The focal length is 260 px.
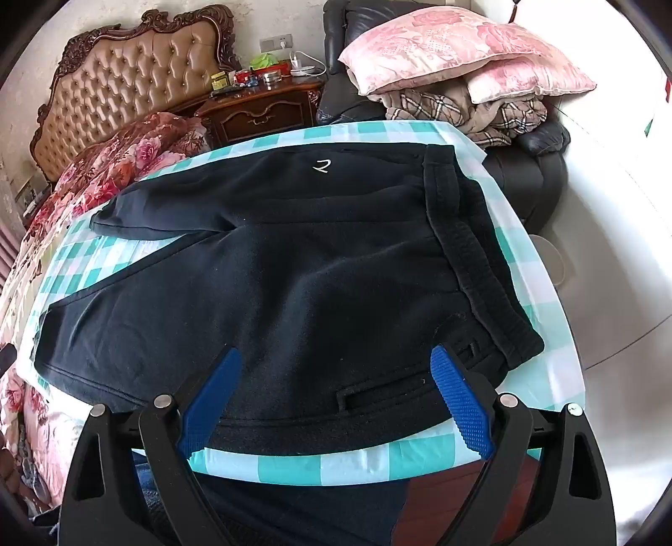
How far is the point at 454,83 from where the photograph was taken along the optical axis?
554 millimetres

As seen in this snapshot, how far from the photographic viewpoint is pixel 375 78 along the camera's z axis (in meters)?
0.51

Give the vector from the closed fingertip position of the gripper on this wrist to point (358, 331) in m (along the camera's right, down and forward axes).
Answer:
(0.016, 0.007, 0.087)

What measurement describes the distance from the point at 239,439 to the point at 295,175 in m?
0.35

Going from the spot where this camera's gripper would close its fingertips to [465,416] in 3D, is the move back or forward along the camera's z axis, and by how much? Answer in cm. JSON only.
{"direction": "back", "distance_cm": 5.5}

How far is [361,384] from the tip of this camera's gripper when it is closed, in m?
0.08

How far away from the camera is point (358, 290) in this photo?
9.23 inches

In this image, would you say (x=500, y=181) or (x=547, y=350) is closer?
(x=547, y=350)

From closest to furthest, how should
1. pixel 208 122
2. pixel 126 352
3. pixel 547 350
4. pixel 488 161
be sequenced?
pixel 547 350 → pixel 126 352 → pixel 488 161 → pixel 208 122

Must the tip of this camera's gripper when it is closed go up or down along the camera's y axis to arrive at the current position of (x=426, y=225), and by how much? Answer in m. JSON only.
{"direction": "up", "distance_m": 0.097}

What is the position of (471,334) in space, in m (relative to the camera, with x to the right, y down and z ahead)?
(0.117, 0.048, 0.204)

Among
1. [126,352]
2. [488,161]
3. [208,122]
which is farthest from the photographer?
[208,122]

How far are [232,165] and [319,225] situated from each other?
26.0 centimetres

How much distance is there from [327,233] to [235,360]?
20.7 centimetres

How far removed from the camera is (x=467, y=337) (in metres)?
0.20

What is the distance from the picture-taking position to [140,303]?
0.27 meters

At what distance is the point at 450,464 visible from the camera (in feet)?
0.53

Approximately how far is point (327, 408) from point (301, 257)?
0.15 meters

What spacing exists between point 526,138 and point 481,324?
822mm

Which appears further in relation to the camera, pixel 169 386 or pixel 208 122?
pixel 208 122

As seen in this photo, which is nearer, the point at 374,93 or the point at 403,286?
the point at 403,286

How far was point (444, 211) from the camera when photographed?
275mm

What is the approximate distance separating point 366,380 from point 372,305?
0.216 ft

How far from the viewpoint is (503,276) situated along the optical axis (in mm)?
234

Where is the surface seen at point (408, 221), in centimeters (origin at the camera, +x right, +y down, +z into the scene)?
(8.0, -6.6, 28.2)

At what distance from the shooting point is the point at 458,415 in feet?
0.26

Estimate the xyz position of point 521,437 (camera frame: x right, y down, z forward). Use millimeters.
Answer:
(53, 46, 50)
